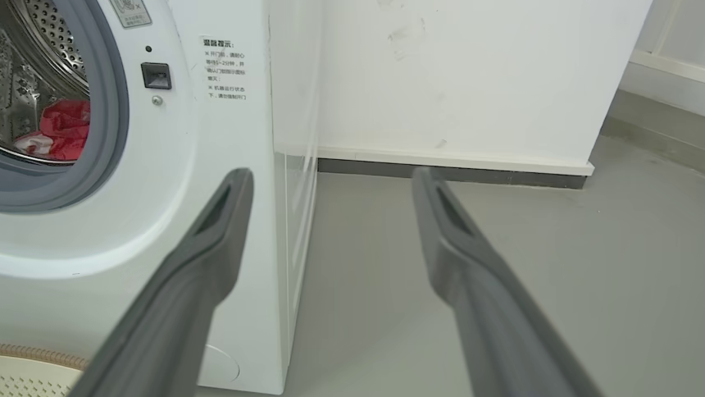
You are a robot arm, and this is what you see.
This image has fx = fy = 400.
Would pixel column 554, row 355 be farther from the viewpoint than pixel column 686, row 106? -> no
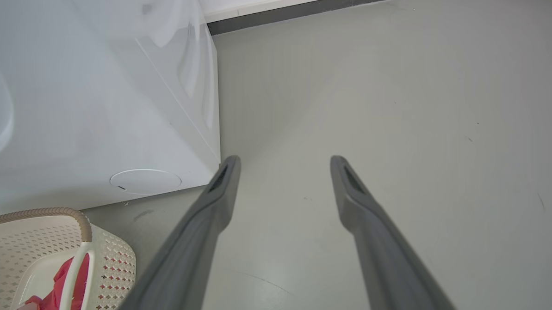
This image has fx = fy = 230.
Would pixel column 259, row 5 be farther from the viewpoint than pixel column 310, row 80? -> yes
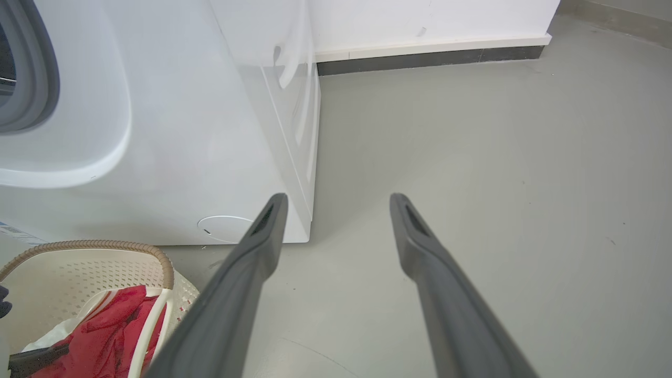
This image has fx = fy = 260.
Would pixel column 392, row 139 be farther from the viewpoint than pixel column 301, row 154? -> yes
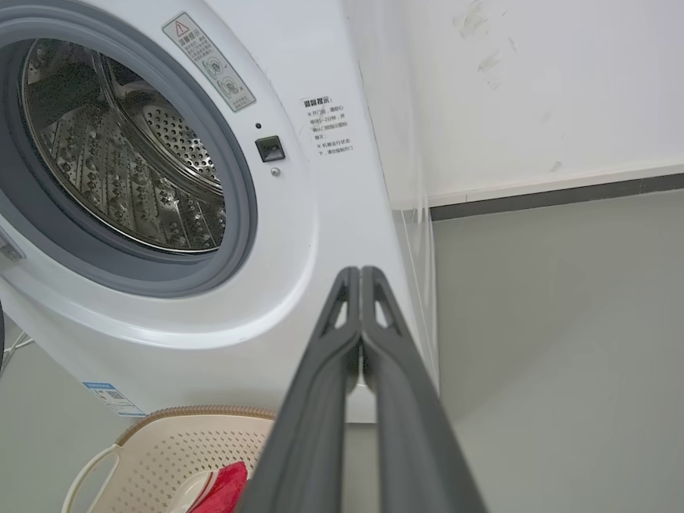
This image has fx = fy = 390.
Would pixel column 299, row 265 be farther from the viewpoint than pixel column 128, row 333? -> no
